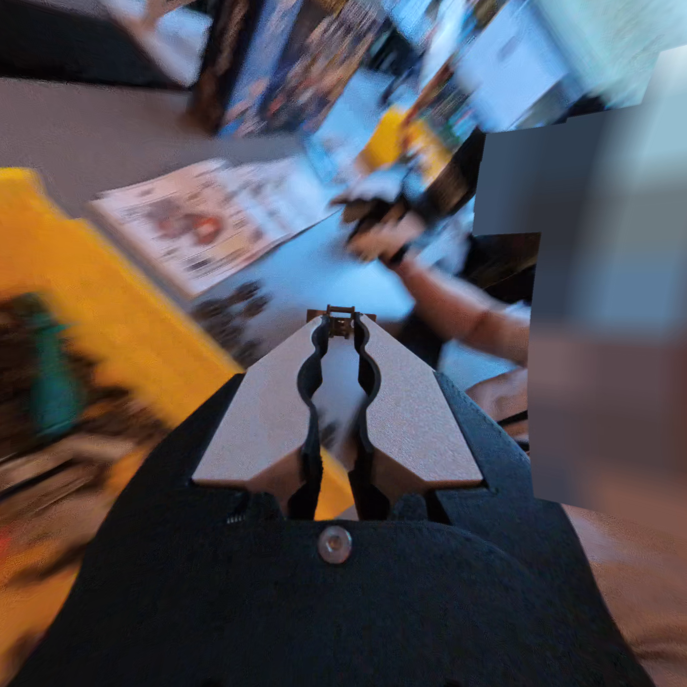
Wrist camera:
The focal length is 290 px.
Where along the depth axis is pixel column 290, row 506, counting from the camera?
Approximately 22.7 centimeters
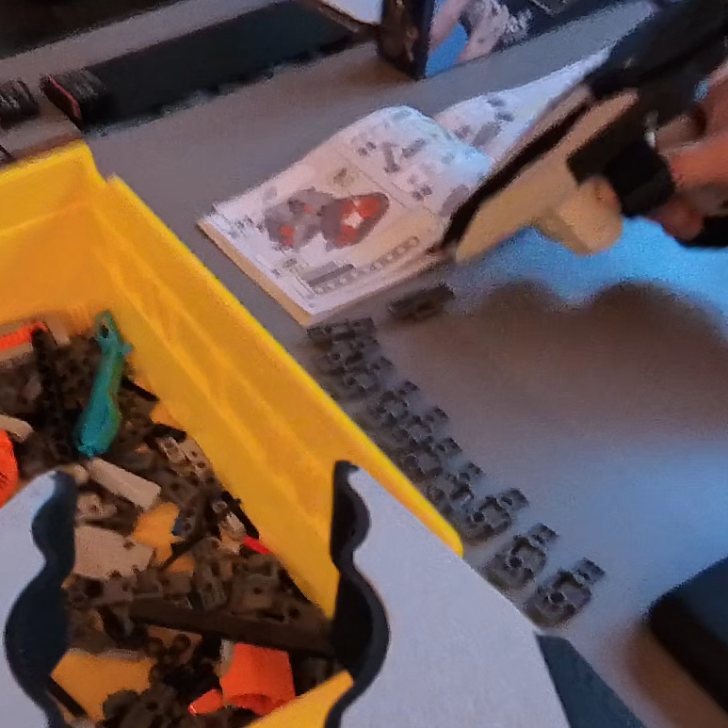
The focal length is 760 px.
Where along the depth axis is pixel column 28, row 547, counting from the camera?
Approximately 9.8 centimeters
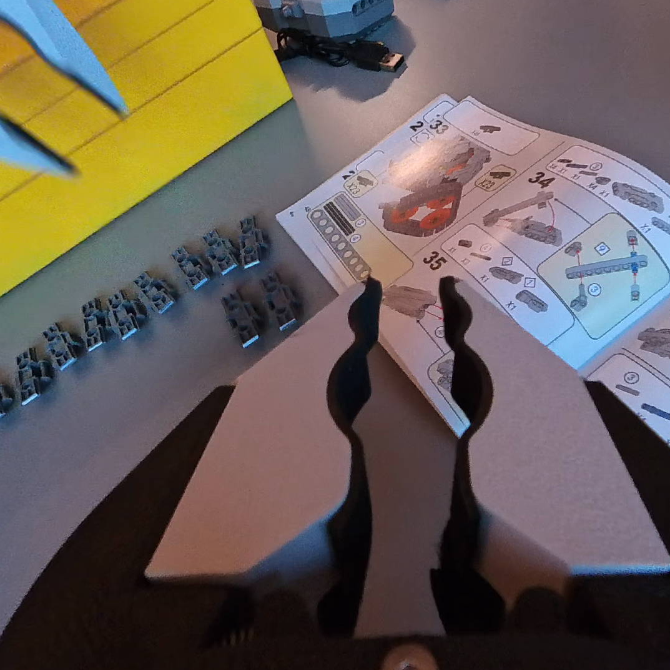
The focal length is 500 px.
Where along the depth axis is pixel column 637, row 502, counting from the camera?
Approximately 6.6 centimeters
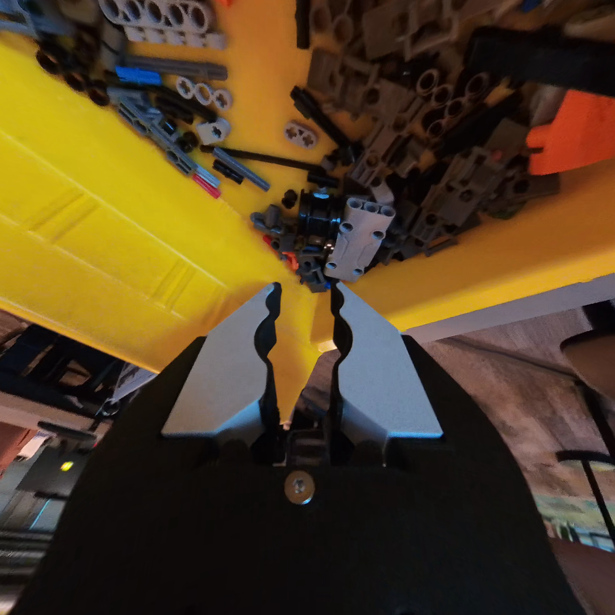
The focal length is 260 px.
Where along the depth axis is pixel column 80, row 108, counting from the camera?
Approximately 11.2 centimeters
